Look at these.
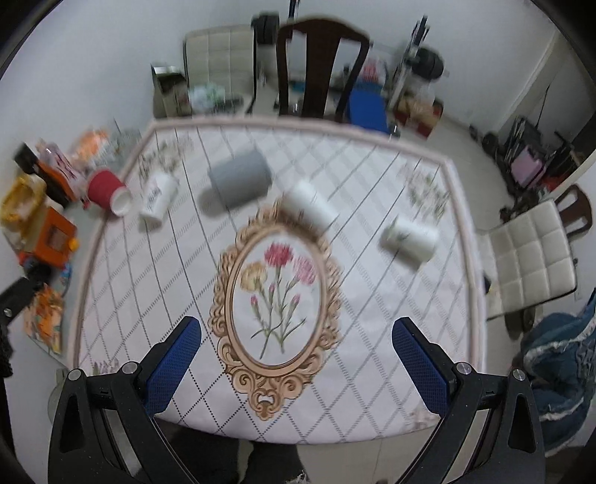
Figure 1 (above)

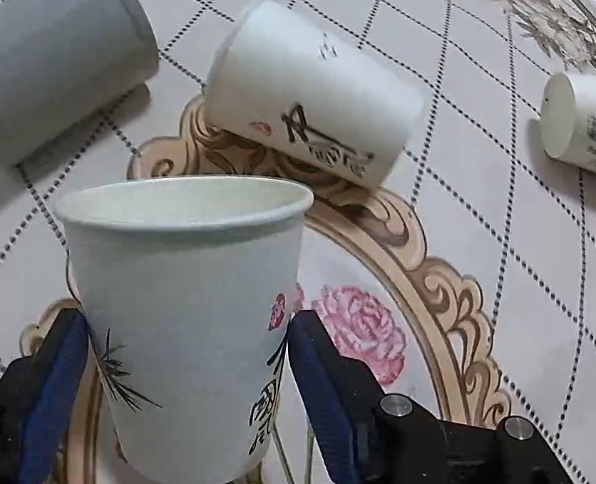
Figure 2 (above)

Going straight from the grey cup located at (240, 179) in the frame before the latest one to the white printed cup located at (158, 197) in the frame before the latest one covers 16.2 cm.
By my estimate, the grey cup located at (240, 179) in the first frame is 37.0 cm from the camera.
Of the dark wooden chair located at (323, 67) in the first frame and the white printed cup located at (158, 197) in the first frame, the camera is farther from the dark wooden chair.
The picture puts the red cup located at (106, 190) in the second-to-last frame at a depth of 34.6 cm.
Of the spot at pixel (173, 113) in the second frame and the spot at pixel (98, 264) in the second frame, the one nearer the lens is the spot at pixel (98, 264) in the second frame.
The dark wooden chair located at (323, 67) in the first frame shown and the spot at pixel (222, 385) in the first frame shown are 121.4 cm apart.
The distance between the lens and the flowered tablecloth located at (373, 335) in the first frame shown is 35.7 cm.
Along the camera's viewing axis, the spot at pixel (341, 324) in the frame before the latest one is 36.0 cm out.
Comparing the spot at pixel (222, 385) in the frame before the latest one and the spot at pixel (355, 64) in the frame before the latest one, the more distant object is the spot at pixel (355, 64) in the frame before the latest one.
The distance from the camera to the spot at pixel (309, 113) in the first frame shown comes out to 103.5 cm.
